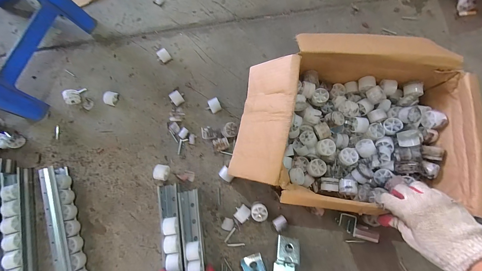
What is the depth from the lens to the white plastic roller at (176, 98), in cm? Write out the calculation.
Opposite edges: (172, 91), (180, 104)
Actual size across the line of sight ≈ 3.9 cm
Size in the image = sqrt((180 - 172)^2 + (104 - 91)^2) = 15 px
Focal length ≈ 220 px
Distance from the camera = focal length * actual size / size in the image = 220 * 3.9 / 15 = 57.2 cm
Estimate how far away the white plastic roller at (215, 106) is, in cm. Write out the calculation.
Opposite edges: (211, 98), (217, 112)
Actual size across the line of sight ≈ 3.7 cm
Size in the image = sqrt((217 - 211)^2 + (112 - 98)^2) = 15 px
Distance from the camera = focal length * actual size / size in the image = 220 * 3.7 / 15 = 54.3 cm
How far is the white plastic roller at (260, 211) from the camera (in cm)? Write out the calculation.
Opposite edges: (259, 202), (259, 222)
Actual size across the line of sight ≈ 4.3 cm
Size in the image = 222 - 202 = 20 px
Distance from the camera = focal length * actual size / size in the image = 220 * 4.3 / 20 = 47.3 cm
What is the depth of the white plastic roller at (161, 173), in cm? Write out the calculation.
Opposite edges: (152, 172), (170, 172)
Actual size across the line of sight ≈ 4.1 cm
Size in the image = 170 - 152 = 18 px
Distance from the camera = focal length * actual size / size in the image = 220 * 4.1 / 18 = 50.1 cm
